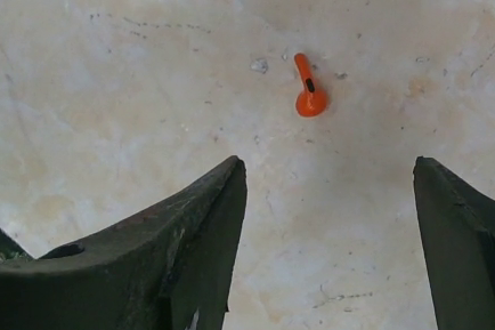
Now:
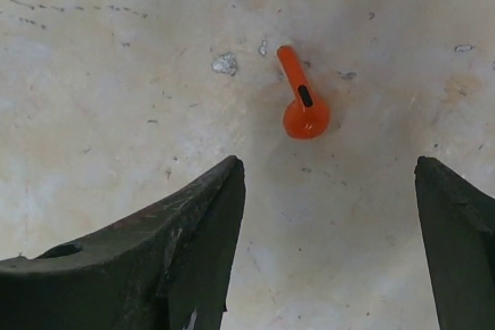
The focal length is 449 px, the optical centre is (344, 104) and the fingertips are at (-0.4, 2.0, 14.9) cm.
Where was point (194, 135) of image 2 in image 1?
[235, 113]
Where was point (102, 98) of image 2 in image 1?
[176, 85]
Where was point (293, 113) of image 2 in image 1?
[302, 99]
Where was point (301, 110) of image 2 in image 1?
[307, 97]
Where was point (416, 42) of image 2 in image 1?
[389, 54]
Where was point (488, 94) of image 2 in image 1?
[440, 92]
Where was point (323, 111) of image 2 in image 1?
[322, 99]
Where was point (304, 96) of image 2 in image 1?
[309, 86]
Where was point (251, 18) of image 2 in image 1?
[278, 35]
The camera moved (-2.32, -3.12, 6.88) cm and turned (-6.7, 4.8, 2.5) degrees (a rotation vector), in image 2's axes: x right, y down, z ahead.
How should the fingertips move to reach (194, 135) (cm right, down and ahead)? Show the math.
Same point in image 1: (235, 113)
Lens distortion: small
With the camera's turn undone = (235, 113) rotated by (6.7, -4.8, -2.5) degrees = (193, 66)
Shift in y = 66 - 135 = -69 px
Pixels from centre = 66 - 104 = -38 px
Depth = (focal length * move down - pixels from centre * move ahead) / shift = (449 * (-3.12) - (-38) * 6.88) / (-69) = (-1400.88 - (-261.44)) / (-69) = -1139.44 / (-69) = 16.5 cm
Right of the camera = (x - centre x) * depth / focal length = (194 - 344) * 16.5 / 449 = -5.5 cm
Down from the camera = (y - centre y) * depth / focal length = (135 - 104) * 16.5 / 449 = 1.1 cm
Offset = (right, down, depth) - fingertips = (-5.5, 1.1, 16.5) - (-0.4, 2.0, 14.9) = (-5.1, -0.9, 1.6) cm
Between the fingers? no
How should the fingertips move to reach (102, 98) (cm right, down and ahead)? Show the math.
Same point in image 1: (176, 85)
Lens distortion: small
With the camera's turn undone = (176, 85) rotated by (6.7, -4.8, -2.5) degrees = (128, 39)
Shift in y = 39 - 98 = -59 px
Pixels from centre = 39 - 104 = -65 px
Depth = (focal length * move down - pixels from centre * move ahead) / shift = (449 * (-3.12) - (-65) * 6.88) / (-59) = (-1400.88 - (-447.2)) / (-59) = -953.68 / (-59) = 16.2 cm
Right of the camera = (x - centre x) * depth / focal length = (102 - 344) * 16.2 / 449 = -8.7 cm
Down from the camera = (y - centre y) * depth / focal length = (98 - 104) * 16.2 / 449 = -0.2 cm
Offset = (right, down, depth) - fingertips = (-8.7, -0.2, 16.2) - (-0.4, 2.0, 14.9) = (-8.3, -2.2, 1.3) cm
Between the fingers? no
